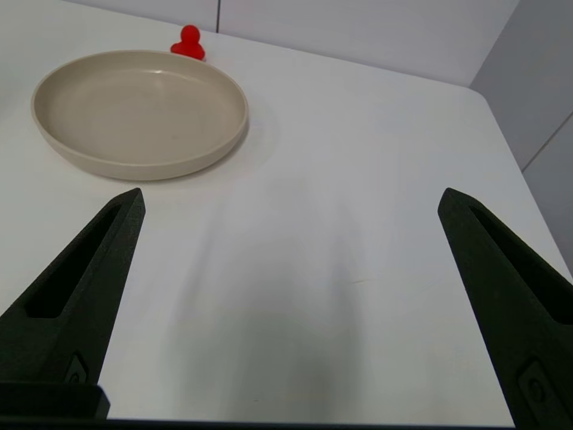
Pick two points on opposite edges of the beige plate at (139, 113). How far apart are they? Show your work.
Real size ≈ 20.5 cm
Opposite edges: (33, 115), (248, 115)
Size in pixels = 248 − 33 = 215 px
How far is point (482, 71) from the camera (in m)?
0.761
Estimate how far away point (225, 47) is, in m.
0.577
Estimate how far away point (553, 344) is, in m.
0.076
